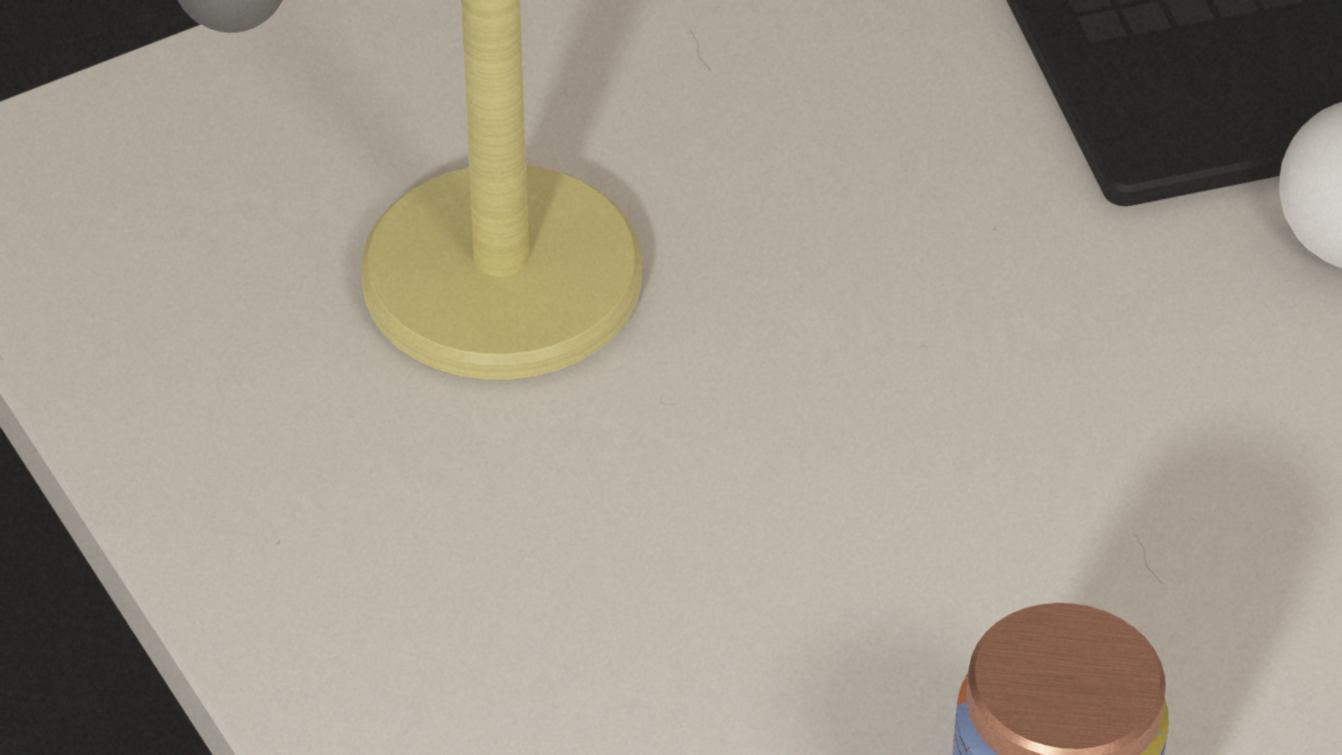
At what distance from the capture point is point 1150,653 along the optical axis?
50.09 inches

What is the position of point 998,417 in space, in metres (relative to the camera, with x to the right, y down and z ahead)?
(0.123, 0.015, 1.490)

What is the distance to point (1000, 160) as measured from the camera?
1.583 m

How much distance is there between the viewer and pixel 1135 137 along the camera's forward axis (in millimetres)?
1575

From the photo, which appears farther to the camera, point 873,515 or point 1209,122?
point 1209,122

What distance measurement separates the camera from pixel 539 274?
152.0cm

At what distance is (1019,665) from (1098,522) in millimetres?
196

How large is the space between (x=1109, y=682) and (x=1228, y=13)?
1.456ft

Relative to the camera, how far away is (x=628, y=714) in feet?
4.577

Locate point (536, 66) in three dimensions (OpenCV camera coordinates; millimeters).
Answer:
(-55, -127, 1619)

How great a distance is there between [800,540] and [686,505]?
4.5cm

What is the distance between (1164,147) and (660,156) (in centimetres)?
20.0

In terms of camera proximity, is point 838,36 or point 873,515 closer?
point 873,515

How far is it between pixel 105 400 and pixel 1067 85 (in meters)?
0.406

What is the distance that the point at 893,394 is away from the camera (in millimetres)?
1498

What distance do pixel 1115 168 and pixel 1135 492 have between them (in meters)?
0.159

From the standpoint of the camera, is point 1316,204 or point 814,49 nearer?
point 1316,204

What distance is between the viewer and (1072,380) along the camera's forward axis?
1503 mm

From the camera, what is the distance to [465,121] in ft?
5.242

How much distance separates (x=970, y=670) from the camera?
126.9 cm

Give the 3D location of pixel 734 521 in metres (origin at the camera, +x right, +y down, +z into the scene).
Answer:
(0.023, 0.053, 1.455)
